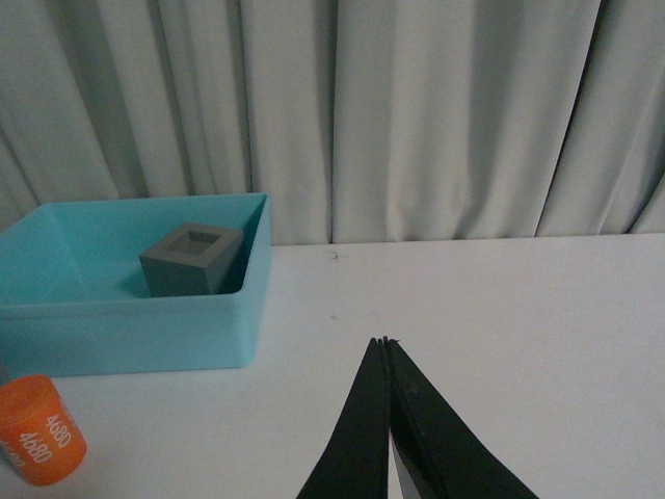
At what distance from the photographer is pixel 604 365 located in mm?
431

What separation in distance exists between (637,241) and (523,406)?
416 millimetres

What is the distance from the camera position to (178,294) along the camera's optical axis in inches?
19.12

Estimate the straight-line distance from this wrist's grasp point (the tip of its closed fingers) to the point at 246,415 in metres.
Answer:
0.329

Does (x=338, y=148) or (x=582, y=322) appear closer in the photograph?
(x=582, y=322)

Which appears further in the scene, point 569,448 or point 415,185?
point 415,185

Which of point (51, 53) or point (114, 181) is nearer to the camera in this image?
point (51, 53)

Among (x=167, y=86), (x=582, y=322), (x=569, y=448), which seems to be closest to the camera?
(x=569, y=448)

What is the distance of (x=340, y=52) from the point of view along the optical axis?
49.1cm

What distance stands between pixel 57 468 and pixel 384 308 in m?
0.359

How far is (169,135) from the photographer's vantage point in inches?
21.70

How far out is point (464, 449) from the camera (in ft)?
0.213

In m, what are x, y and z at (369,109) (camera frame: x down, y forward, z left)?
(-0.184, 0.525, -0.046)

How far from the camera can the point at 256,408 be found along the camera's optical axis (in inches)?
15.57

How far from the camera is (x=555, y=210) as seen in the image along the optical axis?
625 millimetres

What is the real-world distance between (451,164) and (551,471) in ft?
1.316

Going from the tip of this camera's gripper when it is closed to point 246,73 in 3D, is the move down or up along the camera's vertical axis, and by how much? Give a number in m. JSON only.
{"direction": "up", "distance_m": 0.244}

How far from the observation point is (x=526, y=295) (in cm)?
53.2

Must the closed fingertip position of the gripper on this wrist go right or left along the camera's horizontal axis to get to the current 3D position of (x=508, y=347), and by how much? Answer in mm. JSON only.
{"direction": "right", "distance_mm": 186}

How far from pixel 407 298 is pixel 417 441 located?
0.473 metres

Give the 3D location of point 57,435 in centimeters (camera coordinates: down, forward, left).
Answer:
(14.1, 32.1, 21.6)

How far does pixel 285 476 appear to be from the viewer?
33.7 centimetres

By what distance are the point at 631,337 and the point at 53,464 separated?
582 mm

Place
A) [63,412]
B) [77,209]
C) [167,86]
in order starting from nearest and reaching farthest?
[63,412], [167,86], [77,209]

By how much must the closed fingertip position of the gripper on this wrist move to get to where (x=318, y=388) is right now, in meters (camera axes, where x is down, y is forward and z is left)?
(0.112, 0.314, 0.023)

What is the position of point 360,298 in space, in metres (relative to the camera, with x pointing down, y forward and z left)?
(0.057, 0.536, -0.034)

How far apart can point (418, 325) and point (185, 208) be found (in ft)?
1.154
